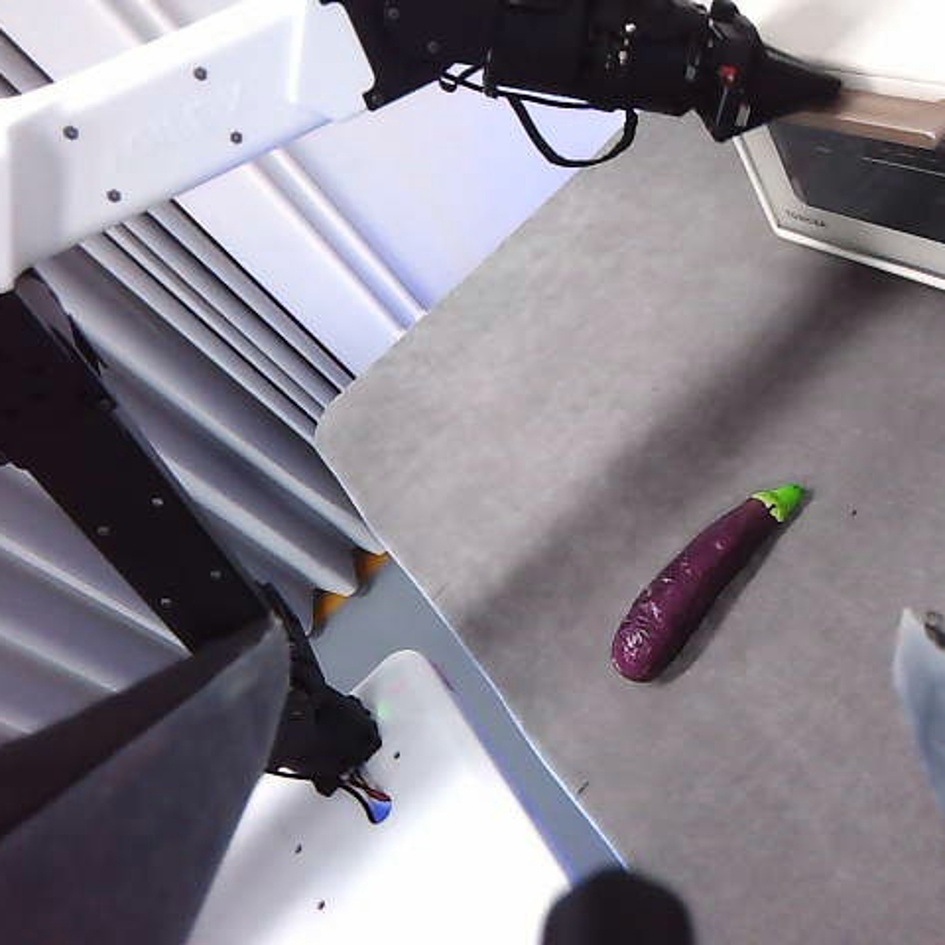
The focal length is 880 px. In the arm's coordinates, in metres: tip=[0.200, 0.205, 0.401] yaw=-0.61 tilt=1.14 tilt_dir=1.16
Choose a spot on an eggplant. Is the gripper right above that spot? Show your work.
Eggplant: at (697, 579)
Spot straight below the gripper: below the image
Error right in the image: about -0.079 m
Error up in the image: about 0.251 m
Image right, in the arm's axes = (cos(yaw), sin(yaw)) = (cos(-0.61), sin(-0.61)) = (0.820, -0.573)
Image up, in the arm's axes = (-sin(yaw), cos(yaw)) = (0.573, 0.820)
Move = error right * image right + error up * image up = -0.079 * (0.820, -0.573) + 0.251 * (0.573, 0.820) = (0.079, 0.251) m
Goal = tip + move = (0.200, 0.205) + (0.079, 0.251) = (0.279, 0.456) m
Distance to move = sqrt(0.079^2 + 0.251^2) = 0.263 m
Lined up (within 0.02 m)? 0.263 >= 0.02, so no
